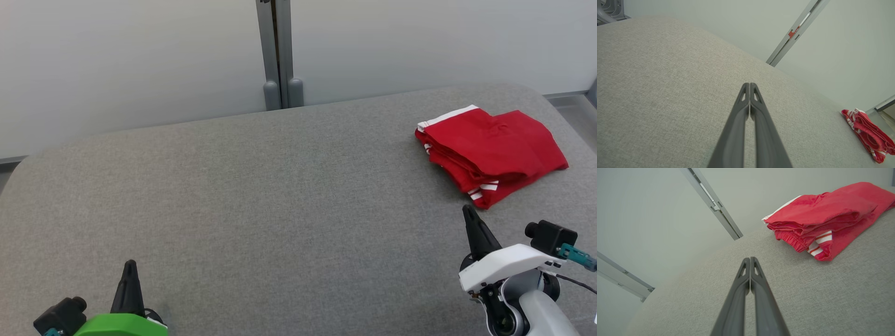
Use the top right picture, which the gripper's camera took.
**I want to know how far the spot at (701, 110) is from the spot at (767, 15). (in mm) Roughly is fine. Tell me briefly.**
About 631 mm apart.

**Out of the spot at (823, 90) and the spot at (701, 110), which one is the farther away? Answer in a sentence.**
The spot at (823, 90) is the farther one.

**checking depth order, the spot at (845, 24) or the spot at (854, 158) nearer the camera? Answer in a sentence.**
The spot at (854, 158) is the nearer one.

